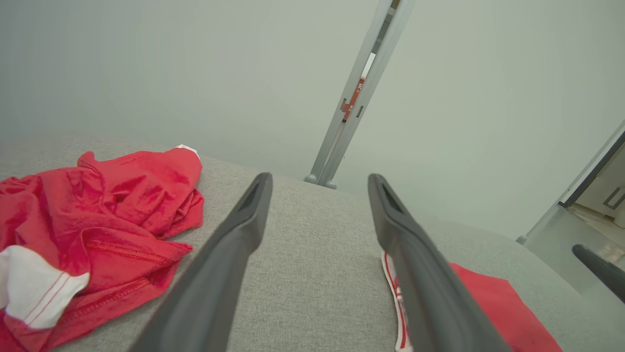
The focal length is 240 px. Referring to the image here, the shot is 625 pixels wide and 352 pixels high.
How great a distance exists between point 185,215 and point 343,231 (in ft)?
0.691

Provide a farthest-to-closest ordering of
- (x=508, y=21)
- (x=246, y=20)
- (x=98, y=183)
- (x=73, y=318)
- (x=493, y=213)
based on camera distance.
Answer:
1. (x=493, y=213)
2. (x=508, y=21)
3. (x=246, y=20)
4. (x=98, y=183)
5. (x=73, y=318)

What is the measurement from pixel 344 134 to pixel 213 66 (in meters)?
0.411

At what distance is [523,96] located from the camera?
731 millimetres

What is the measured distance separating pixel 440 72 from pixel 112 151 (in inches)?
30.75

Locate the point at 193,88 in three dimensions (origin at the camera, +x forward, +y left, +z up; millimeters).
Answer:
(637, 324, 211)

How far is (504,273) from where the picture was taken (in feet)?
1.357

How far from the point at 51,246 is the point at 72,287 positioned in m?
0.039

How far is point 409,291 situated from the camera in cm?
6.5

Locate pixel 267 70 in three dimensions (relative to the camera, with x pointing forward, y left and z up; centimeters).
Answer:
(63.4, 12.2, 25.7)

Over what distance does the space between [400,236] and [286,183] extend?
36.7cm

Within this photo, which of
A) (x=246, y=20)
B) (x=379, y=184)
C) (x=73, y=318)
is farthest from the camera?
(x=246, y=20)

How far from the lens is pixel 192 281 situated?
0.192 ft

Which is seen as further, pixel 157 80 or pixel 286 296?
pixel 157 80

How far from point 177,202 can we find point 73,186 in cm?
8.6

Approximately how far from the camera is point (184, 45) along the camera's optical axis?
0.589m

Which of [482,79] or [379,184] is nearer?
[379,184]

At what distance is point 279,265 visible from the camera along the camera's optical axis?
0.259 meters

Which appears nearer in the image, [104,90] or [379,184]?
[379,184]

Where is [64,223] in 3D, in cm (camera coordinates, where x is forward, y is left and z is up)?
(17.3, 19.2, -4.4)

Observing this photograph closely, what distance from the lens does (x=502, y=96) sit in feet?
2.380

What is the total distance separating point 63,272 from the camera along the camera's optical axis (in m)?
0.150

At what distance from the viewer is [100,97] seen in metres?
0.620
